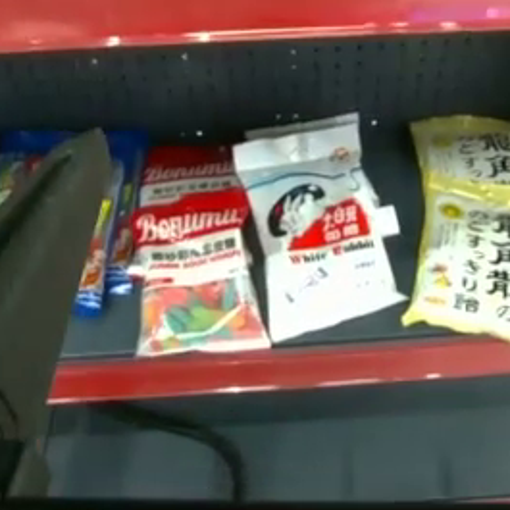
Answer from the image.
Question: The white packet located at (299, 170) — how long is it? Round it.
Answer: The longest measurement of the white packet located at (299, 170) is around 0.21 m.

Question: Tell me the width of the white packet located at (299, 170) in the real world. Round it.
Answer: The breadth of the white packet located at (299, 170) is about 0.12 m.

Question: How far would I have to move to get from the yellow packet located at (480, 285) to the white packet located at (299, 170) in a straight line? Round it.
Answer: In the real scene, the yellow packet located at (480, 285) and the white packet located at (299, 170) are separated by 0.22 m, point to point.

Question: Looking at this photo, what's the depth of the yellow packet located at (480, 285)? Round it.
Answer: The camera is separated from the yellow packet located at (480, 285) by 0.62 m.

